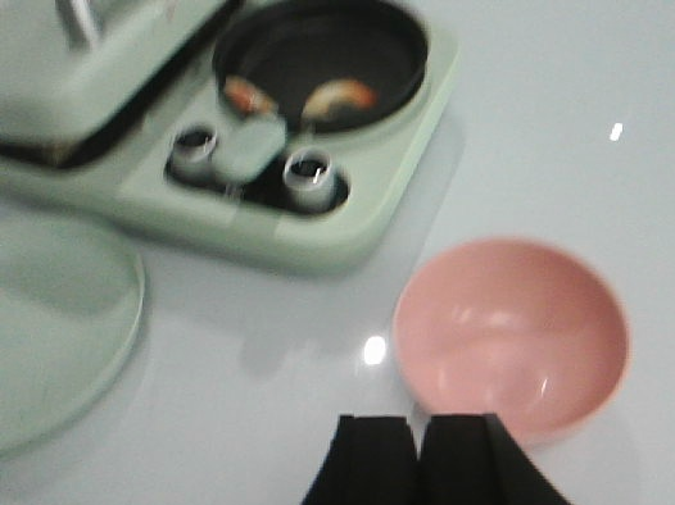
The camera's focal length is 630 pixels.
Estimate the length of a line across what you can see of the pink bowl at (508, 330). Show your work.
Actual size ≈ 13.0 cm
Edges: (400, 300), (623, 373)
Size in the image = √((623 - 400)² + (373 - 300)²) = 235 px
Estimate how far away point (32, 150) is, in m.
0.457
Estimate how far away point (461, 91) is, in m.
0.601
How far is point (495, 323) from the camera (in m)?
0.411
